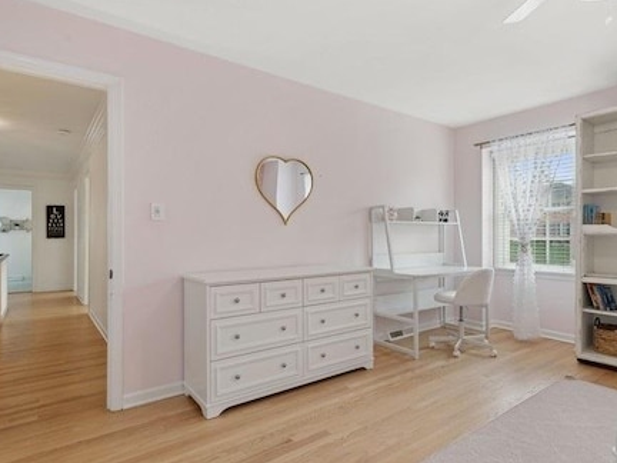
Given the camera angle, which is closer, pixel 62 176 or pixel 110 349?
pixel 110 349

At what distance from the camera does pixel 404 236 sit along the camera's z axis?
4.31 metres

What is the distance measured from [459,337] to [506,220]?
65.6 inches

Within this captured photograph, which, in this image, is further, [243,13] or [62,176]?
[62,176]

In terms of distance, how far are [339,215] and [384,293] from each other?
99 centimetres

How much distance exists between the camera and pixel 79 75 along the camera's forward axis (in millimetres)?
2493

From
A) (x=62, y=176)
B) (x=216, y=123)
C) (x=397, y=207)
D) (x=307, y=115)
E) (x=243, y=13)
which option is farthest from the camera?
(x=62, y=176)

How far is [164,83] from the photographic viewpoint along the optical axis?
2793 mm

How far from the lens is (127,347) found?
8.57 ft

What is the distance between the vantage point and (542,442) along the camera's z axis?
198 centimetres

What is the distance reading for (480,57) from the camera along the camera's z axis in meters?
2.98

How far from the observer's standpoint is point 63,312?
18.9ft

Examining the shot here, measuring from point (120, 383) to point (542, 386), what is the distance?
2929mm

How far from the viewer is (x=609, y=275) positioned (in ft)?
10.8

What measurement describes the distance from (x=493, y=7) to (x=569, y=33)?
706 mm

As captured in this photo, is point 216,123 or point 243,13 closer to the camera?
point 243,13

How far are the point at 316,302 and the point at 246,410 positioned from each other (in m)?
0.86

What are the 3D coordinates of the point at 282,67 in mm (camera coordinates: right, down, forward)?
(-201, -1319, 3218)

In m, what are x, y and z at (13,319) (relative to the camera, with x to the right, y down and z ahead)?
(-3.84, 1.16, 5.31)

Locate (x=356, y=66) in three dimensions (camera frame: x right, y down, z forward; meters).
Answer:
(0.40, -1.33, 3.18)

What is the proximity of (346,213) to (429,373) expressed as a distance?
1.64 meters

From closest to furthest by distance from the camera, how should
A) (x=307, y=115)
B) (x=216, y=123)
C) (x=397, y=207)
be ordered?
(x=216, y=123) < (x=307, y=115) < (x=397, y=207)

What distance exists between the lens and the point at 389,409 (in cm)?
244
